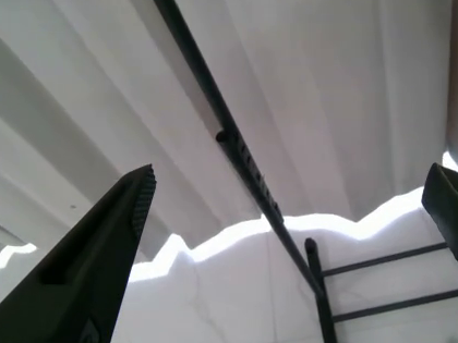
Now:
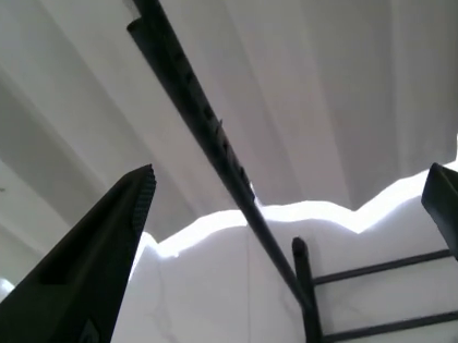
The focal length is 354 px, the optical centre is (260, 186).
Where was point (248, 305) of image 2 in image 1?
[271, 294]
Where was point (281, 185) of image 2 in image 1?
[295, 196]
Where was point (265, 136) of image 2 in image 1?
[283, 160]
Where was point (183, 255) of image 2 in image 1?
[214, 259]
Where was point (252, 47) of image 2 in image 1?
[275, 99]
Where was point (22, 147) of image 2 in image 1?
[88, 175]
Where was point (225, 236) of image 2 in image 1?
[247, 243]
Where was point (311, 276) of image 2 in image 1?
[321, 268]
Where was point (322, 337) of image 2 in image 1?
[331, 317]
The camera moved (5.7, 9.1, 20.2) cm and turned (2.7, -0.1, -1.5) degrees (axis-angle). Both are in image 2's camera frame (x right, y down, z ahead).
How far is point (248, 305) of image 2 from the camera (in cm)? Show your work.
Same point in image 1: (271, 294)
Lens distortion: small
Without the rotation = (271, 294) rotated by (-2.7, 0.1, 1.5) degrees = (269, 313)
Shift in x = 269 - 248 = 21 px
Pixels from centre = 269 - 260 = 9 px
Depth = (focal length * move right - pixels from centre * move ahead) / shift = (354 * 5.7 - 9 * 20.2) / 21 = (2017.8 - 181.8) / 21 = 1836 / 21 = 87.4 cm
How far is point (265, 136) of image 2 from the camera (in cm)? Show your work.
Same point in image 1: (283, 160)
Lens distortion: small
Without the rotation = (283, 160) rotated by (-2.7, 0.1, 1.5) degrees = (284, 177)
Shift in y = 177 - 136 = 41 px
Pixels from centre = 177 - 186 = -9 px
Depth = (focal length * move down - pixels from centre * move ahead) / shift = (354 * 9.1 - (-9) * 20.2) / 41 = (3221.4 - (-181.8)) / 41 = 3403.2 / 41 = 83.0 cm
